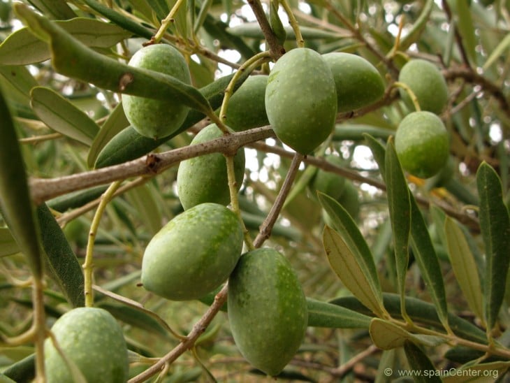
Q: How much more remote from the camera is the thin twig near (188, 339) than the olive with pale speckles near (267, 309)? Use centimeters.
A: 3 centimetres
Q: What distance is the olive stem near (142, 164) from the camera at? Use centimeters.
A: 16 centimetres
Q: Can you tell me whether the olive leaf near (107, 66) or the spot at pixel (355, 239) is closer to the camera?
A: The olive leaf near (107, 66)
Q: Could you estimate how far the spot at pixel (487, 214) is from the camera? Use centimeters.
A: 22 centimetres
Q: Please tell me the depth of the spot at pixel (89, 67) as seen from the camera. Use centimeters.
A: 15 centimetres
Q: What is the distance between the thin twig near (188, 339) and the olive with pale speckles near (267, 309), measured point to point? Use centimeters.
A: 3 centimetres
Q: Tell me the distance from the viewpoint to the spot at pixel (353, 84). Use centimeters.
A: 20 centimetres
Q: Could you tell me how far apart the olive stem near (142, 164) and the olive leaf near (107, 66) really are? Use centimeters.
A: 2 centimetres
